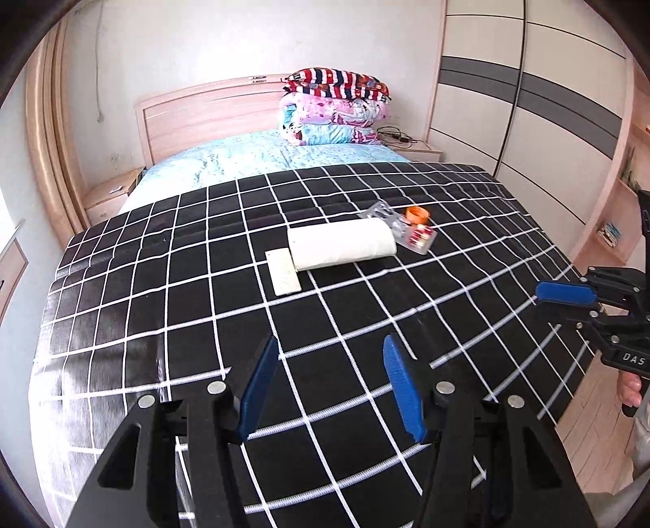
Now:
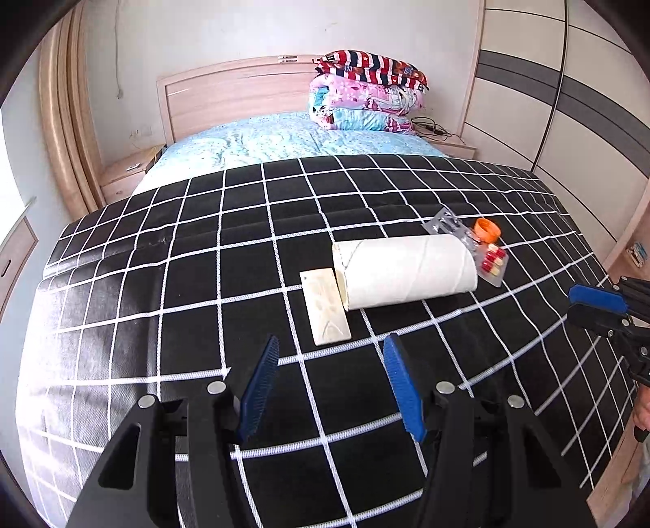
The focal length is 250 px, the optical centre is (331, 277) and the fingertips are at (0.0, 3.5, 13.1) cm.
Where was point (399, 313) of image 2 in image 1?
[336, 272]
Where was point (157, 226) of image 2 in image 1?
[157, 231]
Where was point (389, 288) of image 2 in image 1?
[325, 254]
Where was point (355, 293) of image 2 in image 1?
[300, 258]
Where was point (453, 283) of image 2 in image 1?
[373, 248]
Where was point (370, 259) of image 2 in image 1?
[311, 236]
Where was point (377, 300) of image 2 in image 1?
[316, 263]
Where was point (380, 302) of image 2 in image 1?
[319, 264]
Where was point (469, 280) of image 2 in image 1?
[387, 246]
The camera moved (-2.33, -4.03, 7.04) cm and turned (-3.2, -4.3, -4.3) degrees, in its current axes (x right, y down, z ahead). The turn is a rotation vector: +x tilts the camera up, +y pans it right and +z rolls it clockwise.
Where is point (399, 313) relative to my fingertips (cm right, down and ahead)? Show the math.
Match in image 1: (336, 272)
Lens distortion: small
With the camera's turn undone = (336, 272) rotated by (3.2, 4.3, 4.3) degrees = (356, 259)
Shift in y = 259 - 313 = -54 px
Pixels from centre = 259 - 277 = -18 px
Depth = (focal length × move down - pixels from centre × move ahead) / shift = (250 × (-4.03) - (-18) × 7.04) / (-54) = (-1007.5 - (-126.72)) / (-54) = -880.78 / (-54) = 16.3 cm
Right of the camera = (x - centre x) × depth / focal length = (399 - 331) × 16.3 / 250 = 4.4 cm
Down from the camera = (y - centre y) × depth / focal length = (313 - 277) × 16.3 / 250 = 2.3 cm
From the fingertips = (right, down, depth) - fingertips = (4.4, 2.3, 16.3) - (0.0, 3.5, 13.1) = (4.4, -1.2, 3.2) cm
If I closed now, would that point be between the fingertips? no
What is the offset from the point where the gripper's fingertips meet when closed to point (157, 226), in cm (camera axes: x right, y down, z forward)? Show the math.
Match in image 1: (157, 231)
Lens distortion: too large to triangulate
Estimated depth ≈ 20.6 cm
Right of the camera ≈ -17.8 cm
Down from the camera ≈ -5.2 cm
From the fingertips = (right, down, depth) - fingertips = (-17.8, -5.2, 20.6) - (0.0, 3.5, 13.1) = (-17.8, -8.7, 7.5) cm
If I closed now, would that point be between the fingertips? no
